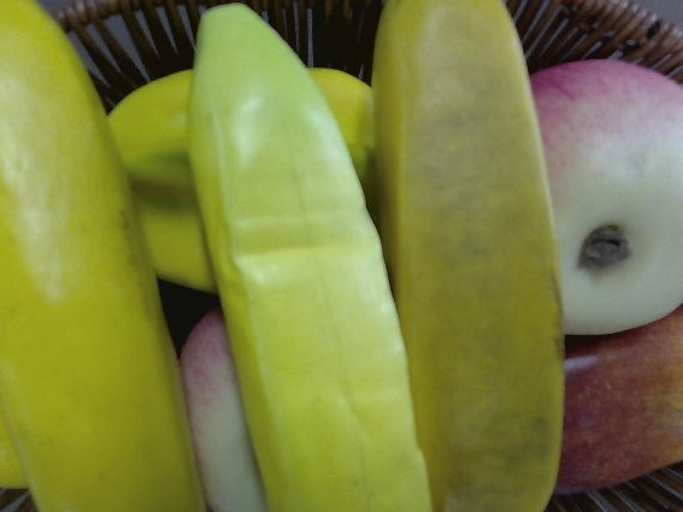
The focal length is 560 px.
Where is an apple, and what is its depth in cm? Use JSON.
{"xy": [608, 113], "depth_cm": 14.4}
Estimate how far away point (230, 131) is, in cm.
10.9
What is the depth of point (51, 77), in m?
0.123
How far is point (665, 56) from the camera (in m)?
0.176
